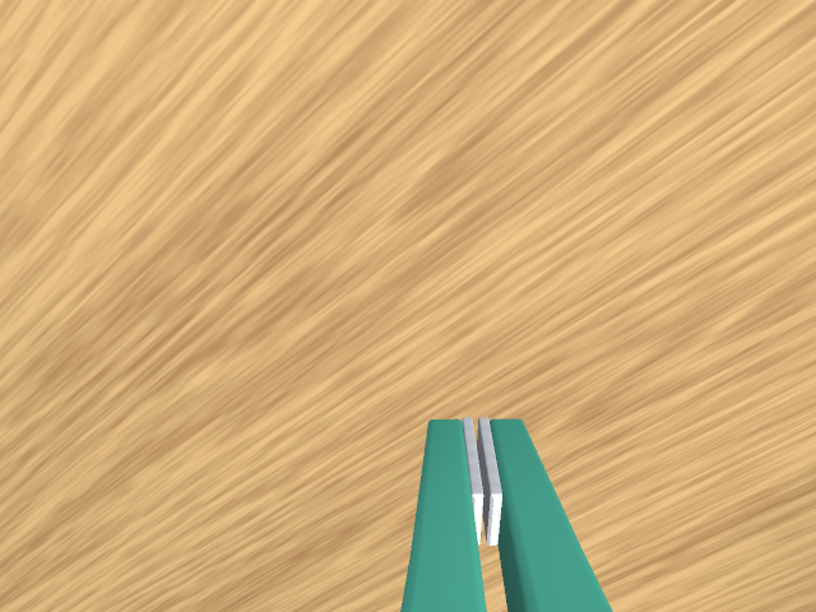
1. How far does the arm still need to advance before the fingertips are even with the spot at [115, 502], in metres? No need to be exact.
0.02 m.
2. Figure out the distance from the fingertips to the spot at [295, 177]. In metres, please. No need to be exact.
0.05 m.
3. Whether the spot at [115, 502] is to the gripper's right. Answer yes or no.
No.
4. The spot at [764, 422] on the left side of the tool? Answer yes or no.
No.
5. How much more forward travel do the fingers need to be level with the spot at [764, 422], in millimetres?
14 mm.
